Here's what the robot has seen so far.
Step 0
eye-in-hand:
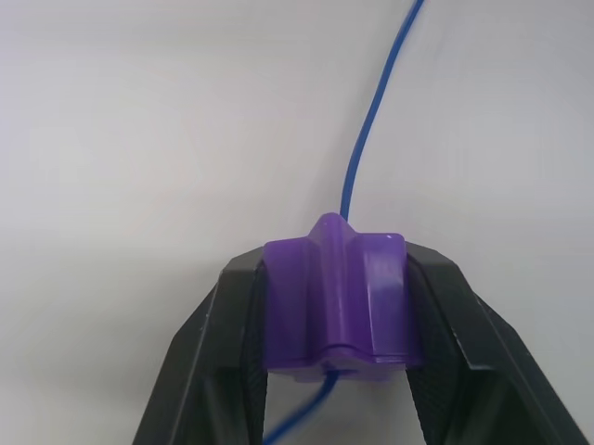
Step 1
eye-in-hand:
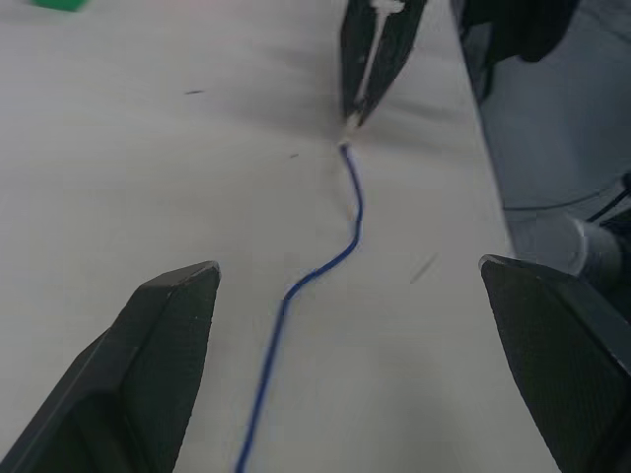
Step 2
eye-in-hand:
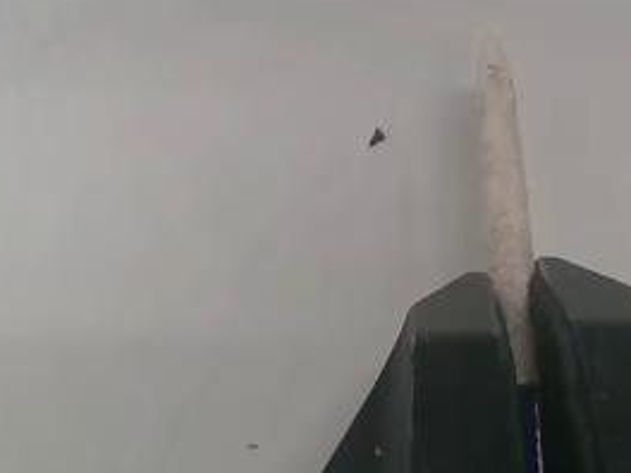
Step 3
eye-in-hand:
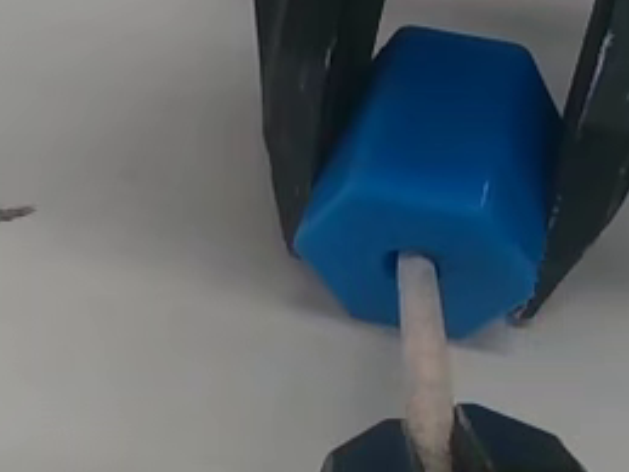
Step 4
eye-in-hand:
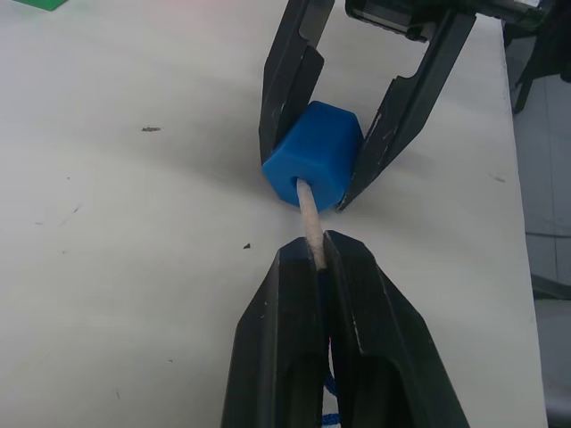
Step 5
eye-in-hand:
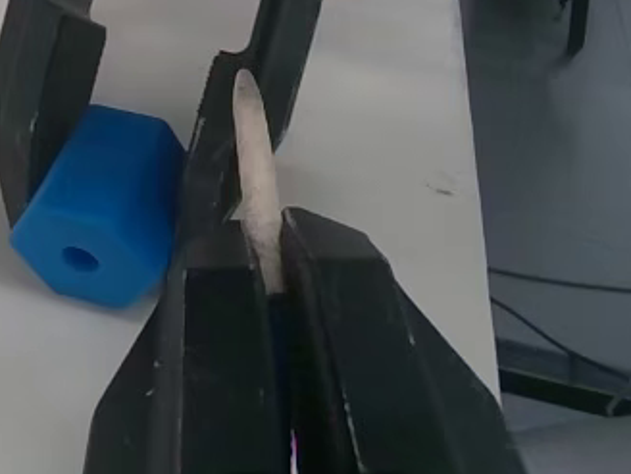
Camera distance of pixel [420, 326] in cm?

Roughly 7.2 cm

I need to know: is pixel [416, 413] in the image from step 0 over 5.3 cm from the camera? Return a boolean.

True

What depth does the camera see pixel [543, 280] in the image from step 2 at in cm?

Roughly 9.1 cm

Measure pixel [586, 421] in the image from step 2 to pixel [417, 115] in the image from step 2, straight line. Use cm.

Roughly 6.4 cm

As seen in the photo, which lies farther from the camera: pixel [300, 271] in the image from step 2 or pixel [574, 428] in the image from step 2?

Pixel [300, 271] in the image from step 2

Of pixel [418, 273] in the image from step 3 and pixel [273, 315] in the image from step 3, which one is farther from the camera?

Pixel [273, 315] in the image from step 3

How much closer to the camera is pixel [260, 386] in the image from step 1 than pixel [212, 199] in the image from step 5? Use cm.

2.4 cm

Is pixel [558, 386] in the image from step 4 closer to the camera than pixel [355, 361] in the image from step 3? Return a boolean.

False

